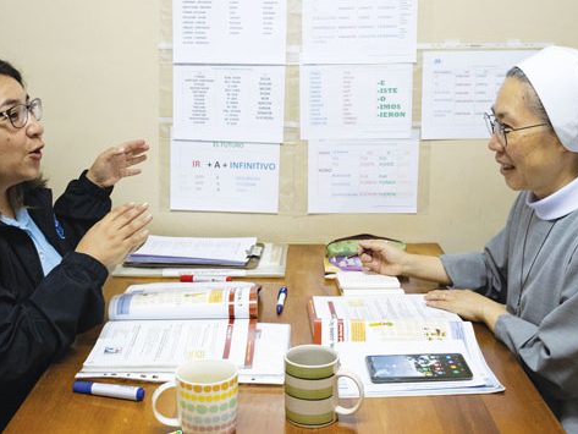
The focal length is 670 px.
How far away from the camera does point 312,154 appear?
206 cm

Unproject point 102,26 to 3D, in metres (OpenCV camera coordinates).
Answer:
(-0.56, -0.58, 2.00)

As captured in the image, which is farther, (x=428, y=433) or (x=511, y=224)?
(x=511, y=224)

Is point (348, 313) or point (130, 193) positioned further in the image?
point (130, 193)

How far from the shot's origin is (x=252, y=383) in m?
1.15

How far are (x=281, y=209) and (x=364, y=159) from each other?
30cm

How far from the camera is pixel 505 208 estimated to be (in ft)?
6.89

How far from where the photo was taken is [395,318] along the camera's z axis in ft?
4.61

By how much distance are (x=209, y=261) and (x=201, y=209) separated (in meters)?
0.33

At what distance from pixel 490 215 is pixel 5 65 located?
1.45 m

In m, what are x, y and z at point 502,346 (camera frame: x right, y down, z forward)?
(0.42, 0.25, 1.33)

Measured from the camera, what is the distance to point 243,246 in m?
1.96

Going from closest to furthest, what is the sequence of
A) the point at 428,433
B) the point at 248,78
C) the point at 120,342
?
1. the point at 428,433
2. the point at 120,342
3. the point at 248,78

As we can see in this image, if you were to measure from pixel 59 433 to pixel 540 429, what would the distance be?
0.73m

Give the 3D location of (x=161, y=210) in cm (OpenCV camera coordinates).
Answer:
(-41, -2, 212)

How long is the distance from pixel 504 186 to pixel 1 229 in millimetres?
1448

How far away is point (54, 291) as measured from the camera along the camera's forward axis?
1.24 m

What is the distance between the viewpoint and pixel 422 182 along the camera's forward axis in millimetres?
2077

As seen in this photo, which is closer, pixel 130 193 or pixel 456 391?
pixel 456 391

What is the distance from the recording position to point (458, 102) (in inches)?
79.5

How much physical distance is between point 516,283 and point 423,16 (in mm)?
864

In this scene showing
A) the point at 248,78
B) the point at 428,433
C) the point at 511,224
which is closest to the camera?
the point at 428,433

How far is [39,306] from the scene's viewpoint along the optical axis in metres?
1.22
